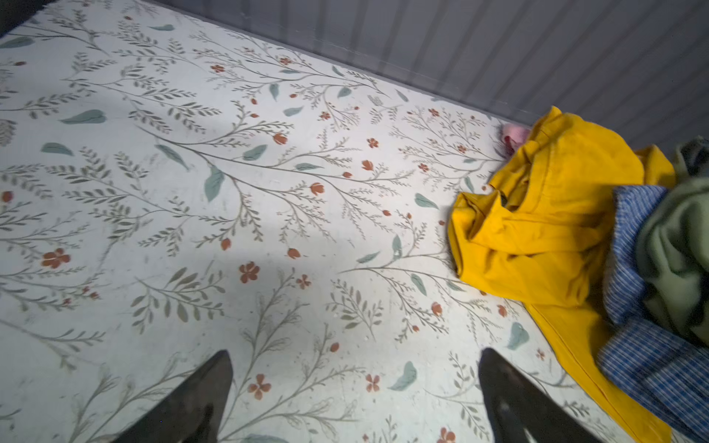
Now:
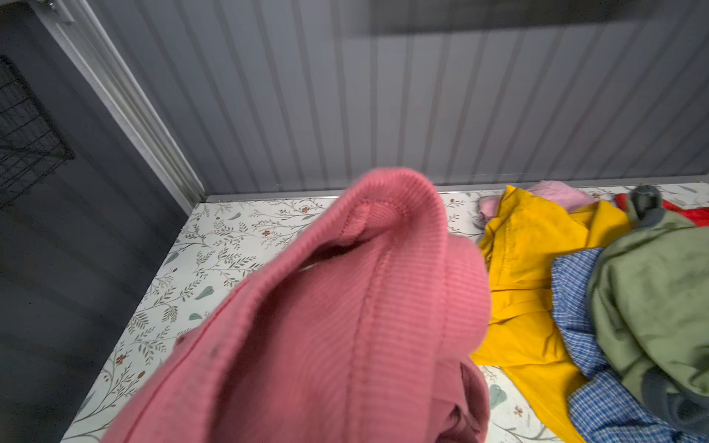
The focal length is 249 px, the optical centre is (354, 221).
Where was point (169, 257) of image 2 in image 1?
[10, 39]
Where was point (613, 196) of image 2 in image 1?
hidden
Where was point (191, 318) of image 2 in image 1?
[46, 149]
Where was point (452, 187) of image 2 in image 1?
[469, 107]
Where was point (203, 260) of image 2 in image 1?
[88, 67]
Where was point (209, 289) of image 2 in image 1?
[97, 115]
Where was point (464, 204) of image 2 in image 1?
[485, 126]
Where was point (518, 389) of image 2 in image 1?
[540, 331]
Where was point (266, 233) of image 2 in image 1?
[218, 68]
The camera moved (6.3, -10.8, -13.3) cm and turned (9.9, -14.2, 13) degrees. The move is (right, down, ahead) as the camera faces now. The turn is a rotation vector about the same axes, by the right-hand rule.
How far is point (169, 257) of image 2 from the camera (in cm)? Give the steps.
Same point in image 1: (10, 39)
Lens distortion: small, but non-square pixels can throw off triangulation
Depth ≈ 47.9 cm
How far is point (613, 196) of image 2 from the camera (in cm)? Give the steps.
Same point in image 1: hidden, so can't triangulate
Depth ≈ 51.0 cm
